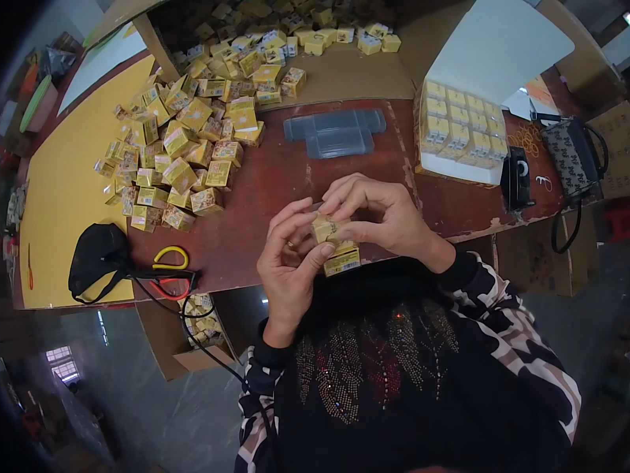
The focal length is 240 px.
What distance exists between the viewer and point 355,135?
0.43m

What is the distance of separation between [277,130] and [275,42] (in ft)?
0.73

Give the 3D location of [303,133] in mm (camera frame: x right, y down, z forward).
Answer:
(-24, -196, 433)

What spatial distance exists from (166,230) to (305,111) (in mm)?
381

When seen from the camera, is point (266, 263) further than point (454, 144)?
No

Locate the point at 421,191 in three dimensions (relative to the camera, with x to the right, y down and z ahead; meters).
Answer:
(0.210, -0.091, 0.442)

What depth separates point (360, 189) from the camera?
0.24m

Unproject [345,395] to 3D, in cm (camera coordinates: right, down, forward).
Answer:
(2.7, 16.6, 21.2)

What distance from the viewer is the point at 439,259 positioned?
272 millimetres

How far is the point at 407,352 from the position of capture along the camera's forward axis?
8.96 inches

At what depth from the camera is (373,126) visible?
43.5 cm

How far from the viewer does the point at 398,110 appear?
1.512 ft

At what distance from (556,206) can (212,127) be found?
2.900 ft

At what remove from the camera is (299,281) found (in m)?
0.27

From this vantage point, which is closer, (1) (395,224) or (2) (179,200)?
(1) (395,224)

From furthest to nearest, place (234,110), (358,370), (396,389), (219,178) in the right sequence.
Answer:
(219,178) → (234,110) → (358,370) → (396,389)

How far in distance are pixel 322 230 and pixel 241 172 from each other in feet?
0.87

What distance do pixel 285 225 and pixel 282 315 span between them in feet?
0.36

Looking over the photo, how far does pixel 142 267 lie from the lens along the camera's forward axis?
16.66 inches

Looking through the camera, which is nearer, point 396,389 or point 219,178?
point 396,389

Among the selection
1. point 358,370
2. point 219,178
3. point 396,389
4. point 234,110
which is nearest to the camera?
point 396,389

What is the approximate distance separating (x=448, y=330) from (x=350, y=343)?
4.62 inches

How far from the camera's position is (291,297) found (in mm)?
267
